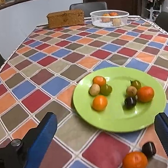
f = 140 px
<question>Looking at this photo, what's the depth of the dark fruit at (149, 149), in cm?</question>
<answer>The dark fruit at (149, 149) sits about 20.5 cm away.</answer>
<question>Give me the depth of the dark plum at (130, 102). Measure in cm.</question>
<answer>29.4 cm or so.</answer>
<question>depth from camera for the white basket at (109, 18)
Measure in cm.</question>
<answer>Its depth is about 76.7 cm.</answer>
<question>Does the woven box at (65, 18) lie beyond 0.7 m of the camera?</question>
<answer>yes</answer>
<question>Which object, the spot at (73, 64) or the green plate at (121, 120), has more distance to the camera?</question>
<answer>I'd go with the spot at (73, 64).</answer>
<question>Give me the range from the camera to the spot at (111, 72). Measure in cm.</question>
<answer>40.3 cm from the camera.</answer>
